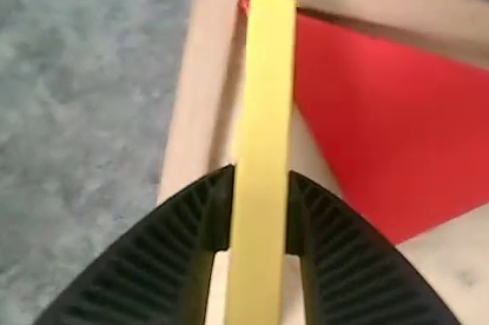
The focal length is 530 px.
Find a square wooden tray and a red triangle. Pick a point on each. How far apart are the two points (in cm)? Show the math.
Square wooden tray: at (204, 79), depth ≈ 12.7 cm
Red triangle: at (437, 125), depth ≈ 12.5 cm
Gap in the image plane ≈ 5.6 cm
Depth gap = 12.7 - 12.5 = 0.2 cm
Distance = √(gap in the image plane² + depth gap²) = √(5.6² + 0.2²) = 5.6 cm
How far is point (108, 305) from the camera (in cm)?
8.4
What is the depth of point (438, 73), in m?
0.123
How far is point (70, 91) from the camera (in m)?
0.141
